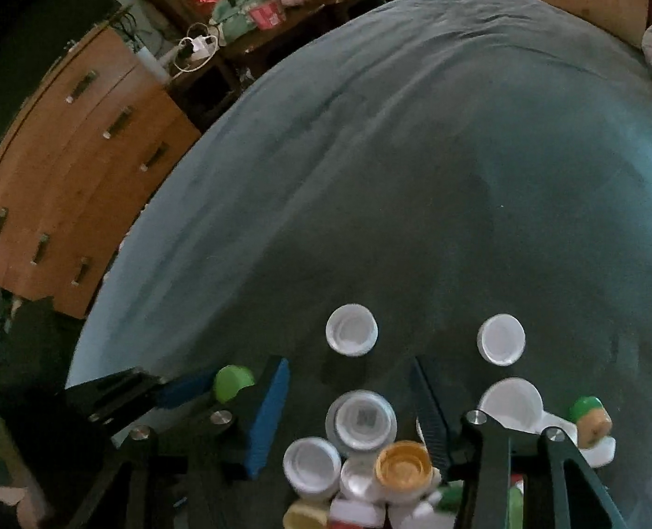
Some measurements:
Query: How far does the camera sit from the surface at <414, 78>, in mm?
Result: Around 241 mm.
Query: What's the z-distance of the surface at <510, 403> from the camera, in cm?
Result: Around 10.7 cm.
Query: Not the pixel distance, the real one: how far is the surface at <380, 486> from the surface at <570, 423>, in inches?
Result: Around 4.4 in.
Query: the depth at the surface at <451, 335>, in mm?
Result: Around 152 mm.
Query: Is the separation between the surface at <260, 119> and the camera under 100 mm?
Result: No.
